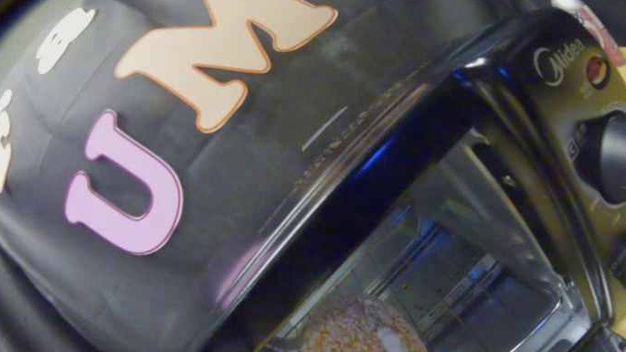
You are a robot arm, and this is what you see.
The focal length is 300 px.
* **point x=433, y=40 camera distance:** 54.2 cm
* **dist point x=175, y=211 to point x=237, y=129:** 21.9 cm
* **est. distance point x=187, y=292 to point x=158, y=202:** 23.7 cm
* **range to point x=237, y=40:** 51.2 cm
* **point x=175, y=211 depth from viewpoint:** 56.4 cm
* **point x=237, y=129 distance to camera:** 54.6 cm
